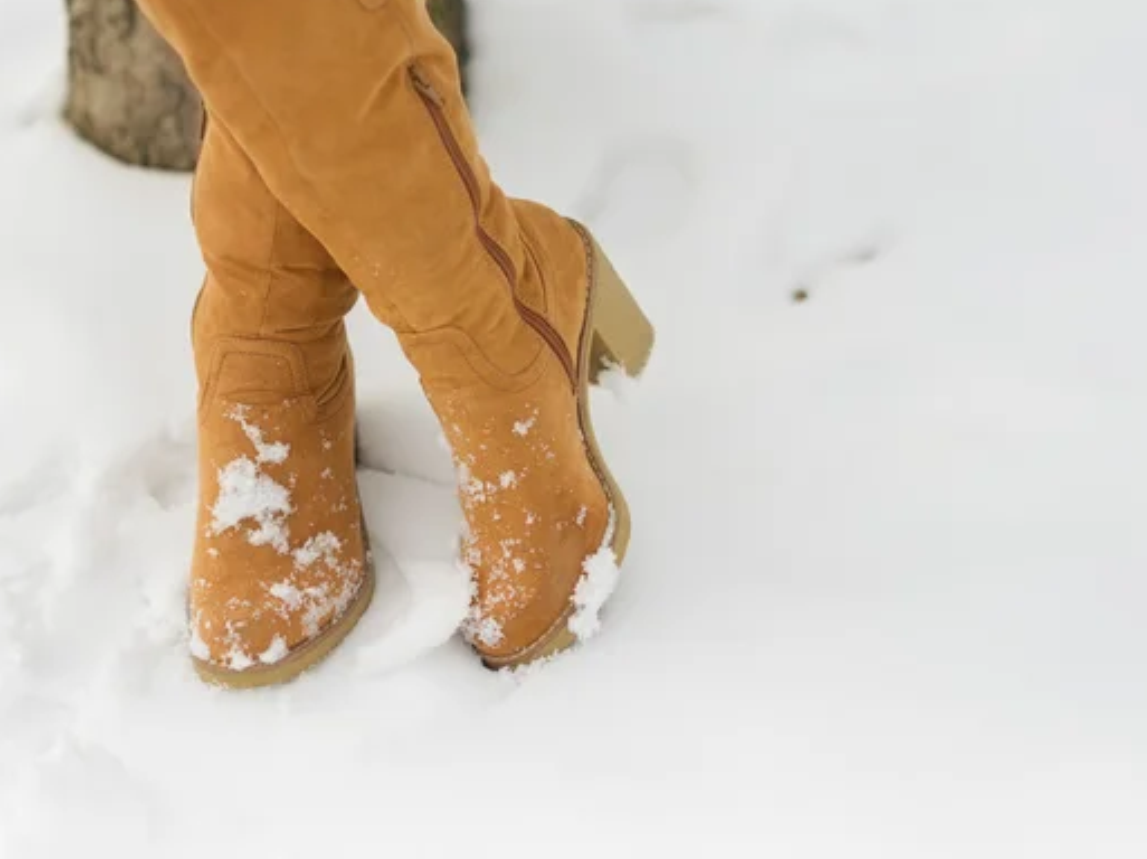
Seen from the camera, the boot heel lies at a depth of 1.051m.
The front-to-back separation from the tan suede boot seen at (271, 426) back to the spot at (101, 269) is 0.156m.
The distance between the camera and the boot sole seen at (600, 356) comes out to 1.089m.
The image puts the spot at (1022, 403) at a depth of 1.067m.
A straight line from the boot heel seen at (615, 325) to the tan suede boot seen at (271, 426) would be 0.198m long.
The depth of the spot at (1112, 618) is 0.973m.
